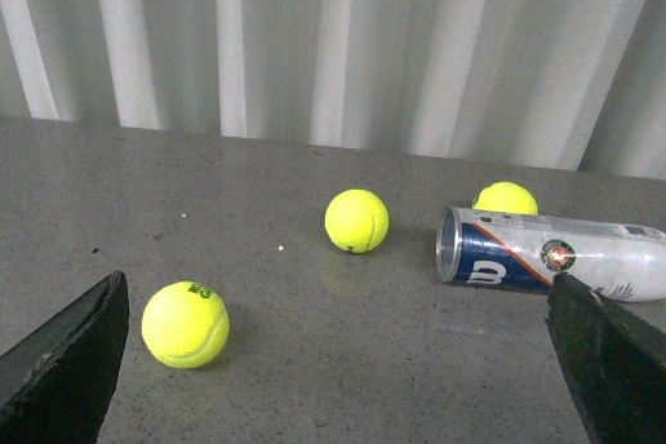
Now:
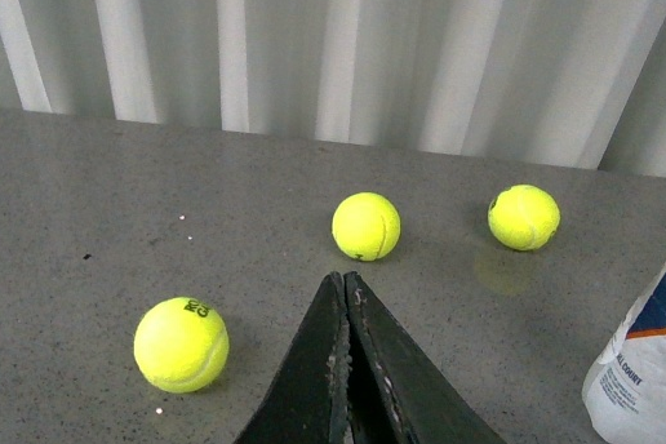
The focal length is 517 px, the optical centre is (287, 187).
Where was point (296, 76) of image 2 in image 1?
[291, 84]
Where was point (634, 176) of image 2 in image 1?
[611, 176]
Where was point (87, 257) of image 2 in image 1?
[95, 251]
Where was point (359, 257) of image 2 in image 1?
[350, 249]
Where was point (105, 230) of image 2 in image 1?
[111, 226]
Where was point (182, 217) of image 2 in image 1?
[184, 215]
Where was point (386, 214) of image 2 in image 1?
[375, 209]
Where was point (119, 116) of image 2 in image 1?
[123, 123]
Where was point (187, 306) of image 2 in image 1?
[191, 288]
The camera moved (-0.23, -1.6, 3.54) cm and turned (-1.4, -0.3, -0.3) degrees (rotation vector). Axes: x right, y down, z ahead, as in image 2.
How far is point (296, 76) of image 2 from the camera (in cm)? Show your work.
Match in image 1: (291, 84)
Lens distortion: small
With the camera's turn undone = (291, 84) rotated by (1.4, 0.3, 0.3) degrees = (294, 71)
Shift in y = 71 - 76 = -5 px, too small to triangulate
Estimated depth ~ 68.5 cm
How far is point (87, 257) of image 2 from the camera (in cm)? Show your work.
Match in image 1: (95, 251)
Lens distortion: small
With the camera's turn undone = (95, 251) rotated by (1.4, 0.3, 0.3) degrees = (98, 237)
Shift in y = 237 - 257 = -20 px
Pixels from centre = 237 - 187 = 50 px
Depth = (focal length * move down - pixels from centre * move ahead) / shift = (517 * (-1.6) - 50 * 3.54) / (-20) = (-827.2 - 177) / (-20) = -1004.2 / (-20) = 50.2 cm
